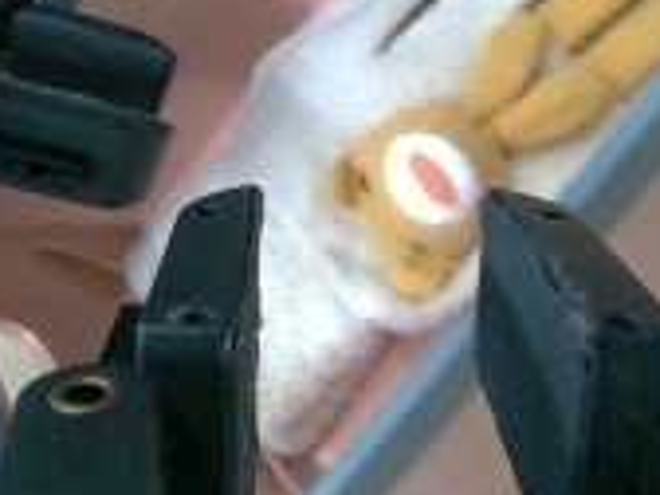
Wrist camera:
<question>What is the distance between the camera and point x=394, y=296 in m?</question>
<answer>0.222 metres</answer>
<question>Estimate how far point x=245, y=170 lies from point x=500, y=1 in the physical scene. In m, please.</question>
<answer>0.086 metres</answer>
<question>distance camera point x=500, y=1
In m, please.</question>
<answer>0.230 metres</answer>
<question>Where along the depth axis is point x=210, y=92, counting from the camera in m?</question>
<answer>0.316 metres</answer>
